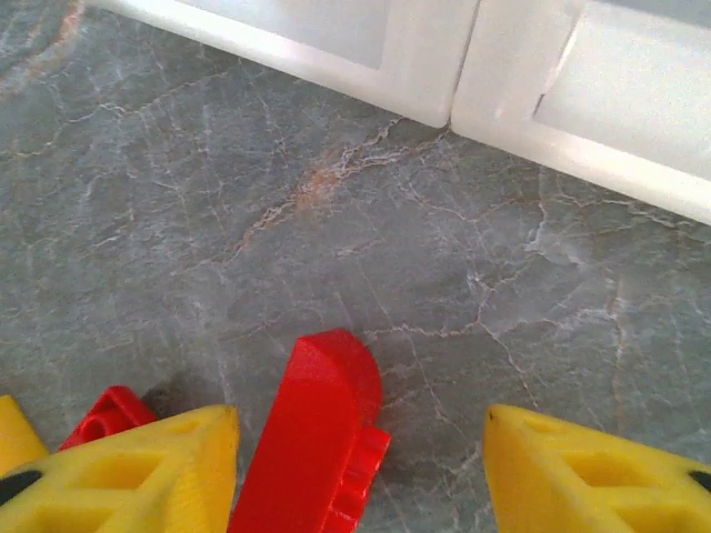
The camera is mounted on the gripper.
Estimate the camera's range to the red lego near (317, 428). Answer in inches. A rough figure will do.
3
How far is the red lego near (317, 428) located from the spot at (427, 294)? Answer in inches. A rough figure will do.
2
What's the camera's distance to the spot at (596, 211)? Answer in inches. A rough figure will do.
4
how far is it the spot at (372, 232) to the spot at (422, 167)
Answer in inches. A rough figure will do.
1
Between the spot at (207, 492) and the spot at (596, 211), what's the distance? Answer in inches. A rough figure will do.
4
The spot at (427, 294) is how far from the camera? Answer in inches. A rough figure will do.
5
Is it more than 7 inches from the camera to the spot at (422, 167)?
No
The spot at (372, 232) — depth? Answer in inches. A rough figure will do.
5
